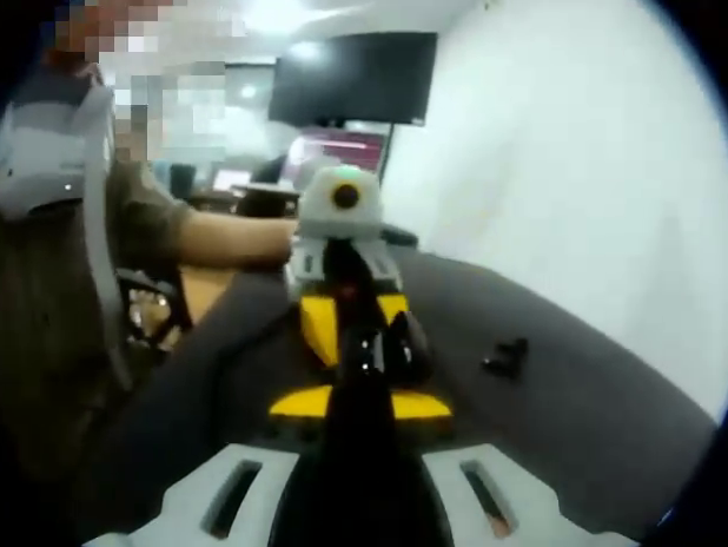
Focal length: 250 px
Between pixel [485, 259] and pixel [337, 238], the one lying at greater depth is pixel [485, 259].
The estimated depth of the small dark charging case at [504, 358] from the camera is 19.9 cm.
Depth-wise, of pixel [392, 289] and pixel [463, 267], the nearer is pixel [392, 289].
